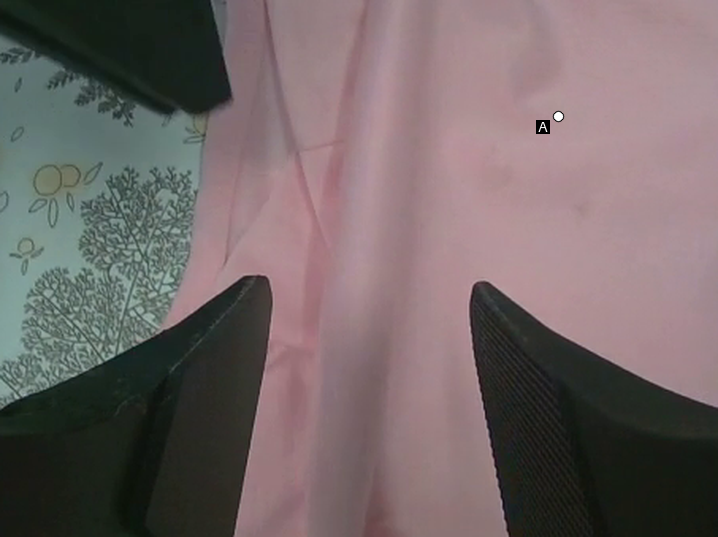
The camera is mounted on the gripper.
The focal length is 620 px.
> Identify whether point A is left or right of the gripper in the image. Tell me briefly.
Right, judging by the image.
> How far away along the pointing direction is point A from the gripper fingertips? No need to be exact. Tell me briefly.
Looks like 9 cm.
